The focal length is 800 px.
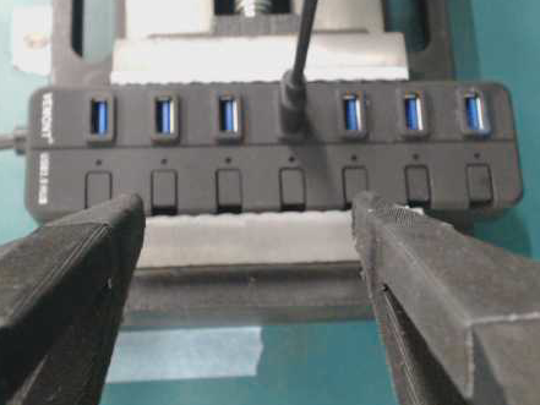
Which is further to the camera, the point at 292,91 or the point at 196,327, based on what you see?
the point at 196,327

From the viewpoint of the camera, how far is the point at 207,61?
269 mm

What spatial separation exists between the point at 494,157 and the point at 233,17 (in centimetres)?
10.2

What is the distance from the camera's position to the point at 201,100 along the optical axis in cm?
26.3

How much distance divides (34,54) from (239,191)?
0.12 m

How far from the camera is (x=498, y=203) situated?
0.26 m

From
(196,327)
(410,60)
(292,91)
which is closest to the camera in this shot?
(292,91)

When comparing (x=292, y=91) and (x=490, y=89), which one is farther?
(x=490, y=89)

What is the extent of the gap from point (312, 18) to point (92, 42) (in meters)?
0.16

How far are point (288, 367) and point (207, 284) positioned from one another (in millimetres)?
60

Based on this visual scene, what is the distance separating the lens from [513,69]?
1.096 ft

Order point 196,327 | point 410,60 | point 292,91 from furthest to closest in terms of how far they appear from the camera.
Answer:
point 410,60
point 196,327
point 292,91

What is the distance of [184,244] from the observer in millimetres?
250

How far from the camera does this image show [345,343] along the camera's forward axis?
300 millimetres

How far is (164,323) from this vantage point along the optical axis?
11.08 inches

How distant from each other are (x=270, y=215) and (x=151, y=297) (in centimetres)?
4.6

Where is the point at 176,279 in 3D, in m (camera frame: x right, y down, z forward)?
(-0.030, 0.025, 0.254)

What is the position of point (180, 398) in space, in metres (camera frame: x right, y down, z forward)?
(-0.033, 0.072, 0.291)

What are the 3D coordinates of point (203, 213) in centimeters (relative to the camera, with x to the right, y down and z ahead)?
(-2.1, 0.3, 25.3)

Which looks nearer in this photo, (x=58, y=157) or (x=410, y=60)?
(x=58, y=157)

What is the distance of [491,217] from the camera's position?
27.6cm

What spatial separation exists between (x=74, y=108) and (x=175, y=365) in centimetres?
10.2

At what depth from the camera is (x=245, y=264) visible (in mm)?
250
